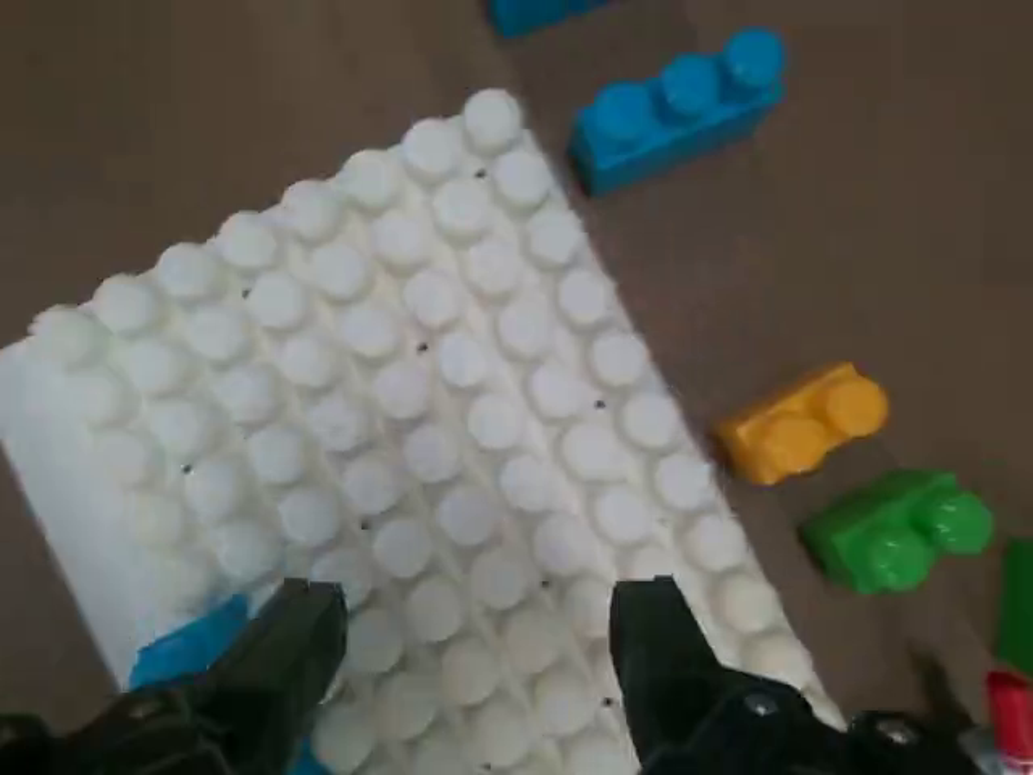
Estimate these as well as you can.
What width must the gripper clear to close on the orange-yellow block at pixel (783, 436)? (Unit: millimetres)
about 37 millimeters
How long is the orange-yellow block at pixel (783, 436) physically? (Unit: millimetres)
about 71 millimeters
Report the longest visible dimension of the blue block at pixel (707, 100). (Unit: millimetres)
about 101 millimeters
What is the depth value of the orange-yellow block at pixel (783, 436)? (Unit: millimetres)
about 270 millimeters
